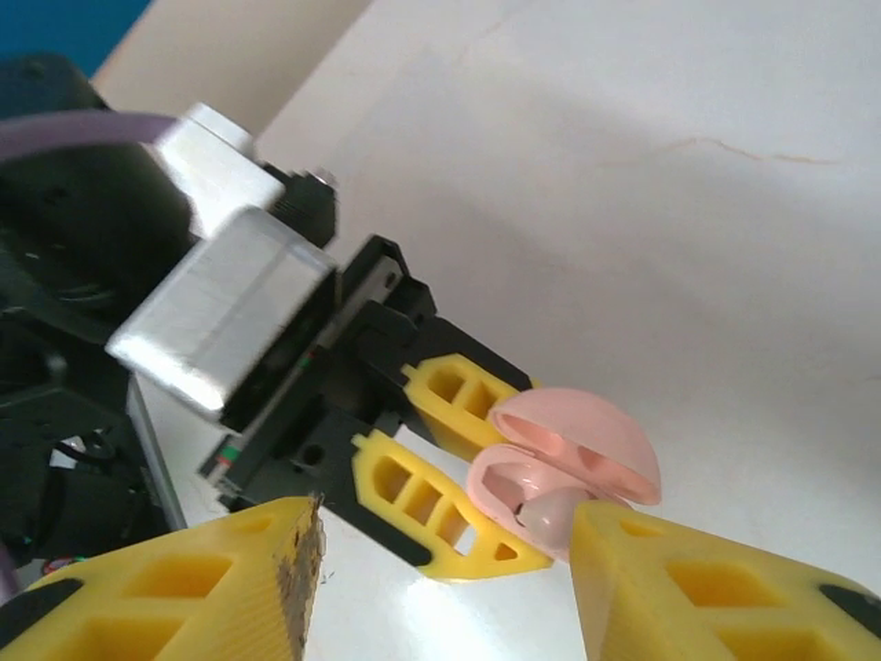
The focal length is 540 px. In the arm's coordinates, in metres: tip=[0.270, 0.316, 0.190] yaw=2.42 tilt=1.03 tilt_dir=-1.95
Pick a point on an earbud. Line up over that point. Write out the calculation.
Earbud: pixel (548, 518)
Going straight down, the gripper lands at: (547, 549)
Offset right in the picture ~ 0.001 m
Offset up in the picture ~ 0.008 m
Picture right, in the arm's axes = (cos(yaw), sin(yaw)) = (cos(2.42), sin(2.42)) = (-0.751, 0.661)
Picture up, in the arm's axes = (-sin(yaw), cos(yaw)) = (-0.661, -0.751)
Move = offset right * picture right + offset up * picture up = 0.001 * (-0.751, 0.661) + 0.008 * (-0.661, -0.751) = (-0.006, -0.005) m
Target = tip + move = (0.270, 0.316) + (-0.006, -0.005) = (0.264, 0.311) m
Distance to move = sqrt((-0.006)**2 + (-0.005)**2) = 0.008 m
Lined up before the move (within 0.02 m)? 0.008 < 0.02, so yes
